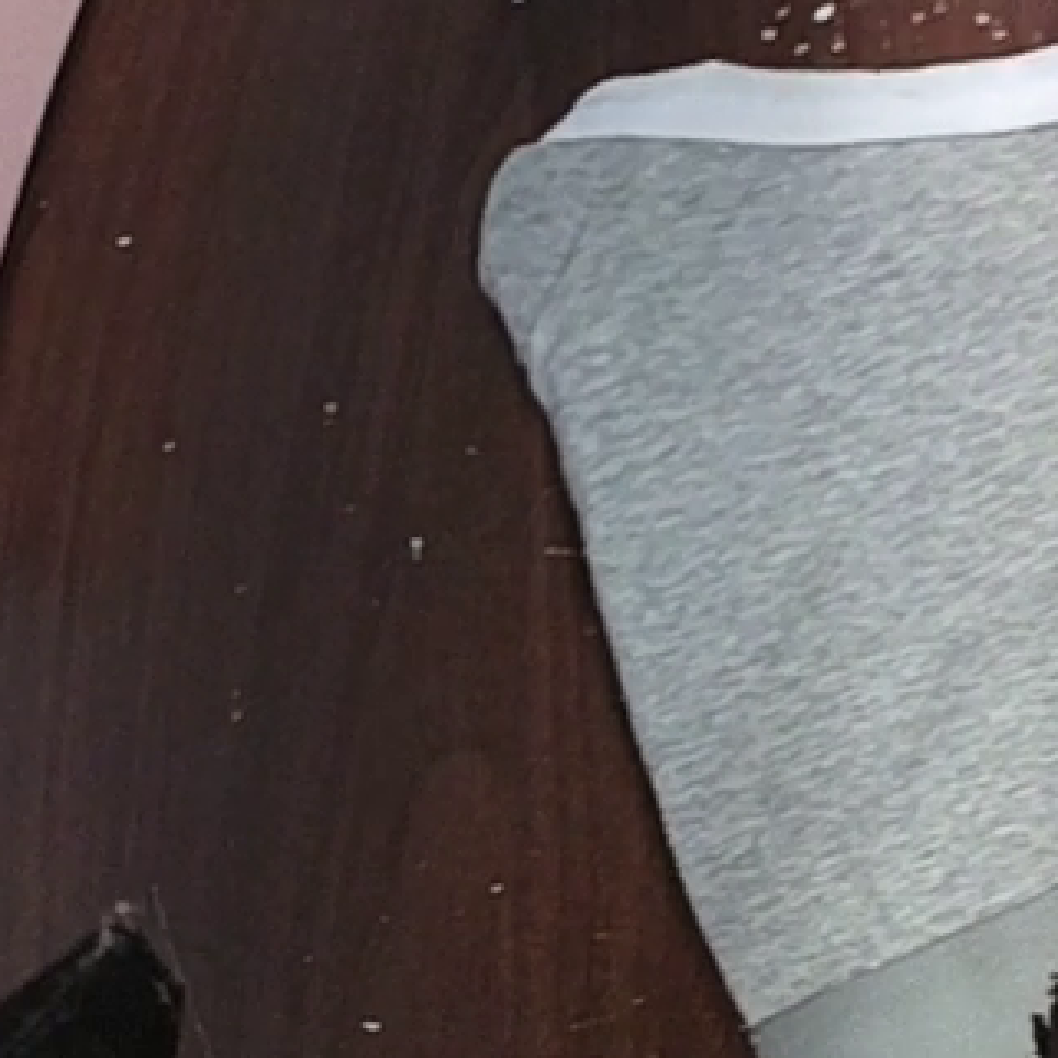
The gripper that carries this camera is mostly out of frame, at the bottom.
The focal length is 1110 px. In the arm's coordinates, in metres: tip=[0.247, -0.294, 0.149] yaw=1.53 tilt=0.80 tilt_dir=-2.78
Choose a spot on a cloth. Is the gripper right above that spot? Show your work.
Cloth: at (1000, 469)
Spot straight below the gripper: (842, 875)
Gap right in the picture ≈ 0.036 m
Gap up in the picture ≈ 0.081 m
Picture right, in the arm's axes = (cos(yaw), sin(yaw)) = (cos(1.53), sin(1.53)) = (0.041, 0.999)
Picture up, in the arm's axes = (-sin(yaw), cos(yaw)) = (-0.999, 0.041)
Move = gap right × picture right + gap up × picture up = 0.036 × (0.041, 0.999) + 0.081 × (-0.999, 0.041) = (-0.079, 0.039) m
New position = tip + move = (0.247, -0.294) + (-0.079, 0.039) = (0.168, -0.255) m
Distance to move = √((-0.079)² + 0.039²) = 0.088 m
Lined up (within 0.02 m)? 0.088 ≥ 0.02, so no
